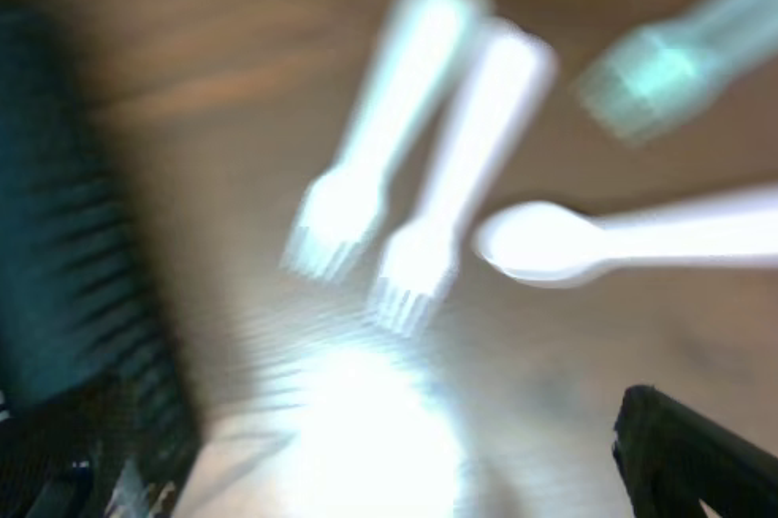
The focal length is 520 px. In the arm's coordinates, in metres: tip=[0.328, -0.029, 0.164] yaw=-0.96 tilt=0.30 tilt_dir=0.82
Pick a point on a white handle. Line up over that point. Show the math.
White handle: pixel (509, 79)
Spot straight below the gripper: (396, 252)
Error right in the picture ~ 0.054 m
Error up in the picture ~ 0.086 m
Picture right, in the arm's axes = (cos(yaw), sin(yaw)) = (cos(-0.96), sin(-0.96)) = (0.574, -0.819)
Picture up, in the arm's axes = (-sin(yaw), cos(yaw)) = (0.819, 0.574)
Move = error right * picture right + error up * picture up = 0.054 * (0.574, -0.819) + 0.086 * (0.819, 0.574) = (0.101, 0.005) m
Target = tip + move = (0.328, -0.029) + (0.101, 0.005) = (0.429, -0.024) m
Length of the move = sqrt(0.101**2 + 0.005**2) = 0.101 m
Lined up to begin with (within 0.02 m)? 0.101 >= 0.02, so no
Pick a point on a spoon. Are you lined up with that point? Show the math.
Spoon: pixel (755, 227)
Spot straight below the gripper: (396, 252)
Error right in the picture ~ 0.177 m
Error up in the picture ~ 0.015 m
Picture right, in the arm's axes = (cos(yaw), sin(yaw)) = (cos(-0.96), sin(-0.96)) = (0.574, -0.819)
Picture up, in the arm's axes = (-sin(yaw), cos(yaw)) = (0.819, 0.574)
Move = error right * picture right + error up * picture up = 0.177 * (0.574, -0.819) + 0.015 * (0.819, 0.574) = (0.114, -0.136) m
Target = tip + move = (0.328, -0.029) + (0.114, -0.136) = (0.442, -0.165) m
Length of the move = sqrt(0.114**2 + (-0.136)**2) = 0.177 m
Lined up (within 0.02 m)? 0.177 >= 0.02, so no
